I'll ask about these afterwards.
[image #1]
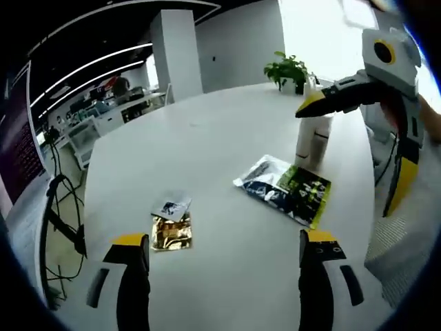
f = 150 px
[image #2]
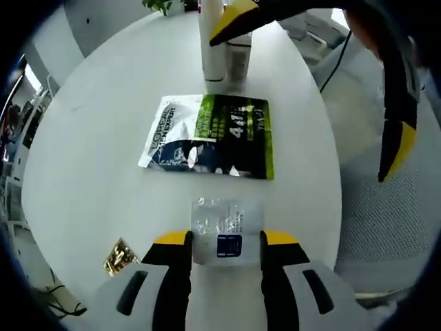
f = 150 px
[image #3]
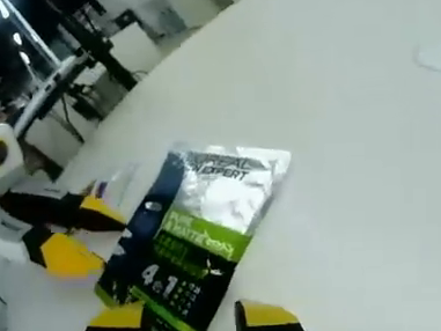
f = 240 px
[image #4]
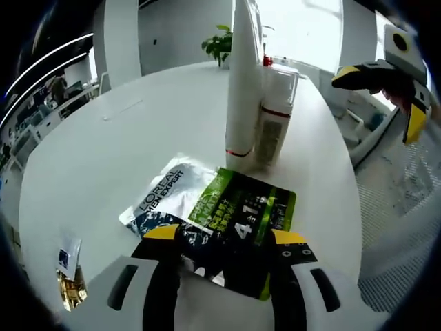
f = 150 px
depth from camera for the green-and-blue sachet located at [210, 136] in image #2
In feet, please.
Approx. 0.6 feet.
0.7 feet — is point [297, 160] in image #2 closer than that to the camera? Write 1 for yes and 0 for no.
1
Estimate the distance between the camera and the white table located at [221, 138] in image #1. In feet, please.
Approx. 1.3 feet.
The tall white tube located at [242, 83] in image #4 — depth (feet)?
Approx. 0.3 feet.
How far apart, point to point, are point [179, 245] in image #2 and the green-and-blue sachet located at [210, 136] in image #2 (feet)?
Approx. 0.4 feet.
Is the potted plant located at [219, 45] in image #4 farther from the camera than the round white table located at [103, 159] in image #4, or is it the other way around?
The potted plant.
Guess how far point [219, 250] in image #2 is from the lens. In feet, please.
Approx. 0.4 feet.
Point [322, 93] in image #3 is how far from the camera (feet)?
Approx. 0.6 feet.
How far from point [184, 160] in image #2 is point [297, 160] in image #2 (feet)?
Approx. 0.4 feet.
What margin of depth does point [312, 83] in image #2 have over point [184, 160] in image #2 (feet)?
Approx. 0.2 feet.
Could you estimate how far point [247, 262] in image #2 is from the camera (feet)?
Approx. 0.4 feet.
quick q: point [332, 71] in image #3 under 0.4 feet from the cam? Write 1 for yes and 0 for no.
0
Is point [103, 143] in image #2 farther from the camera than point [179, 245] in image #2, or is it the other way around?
Point [103, 143] in image #2.
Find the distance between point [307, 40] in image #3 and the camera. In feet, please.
Approx. 0.8 feet.
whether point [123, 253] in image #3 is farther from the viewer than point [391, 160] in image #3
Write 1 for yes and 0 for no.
1
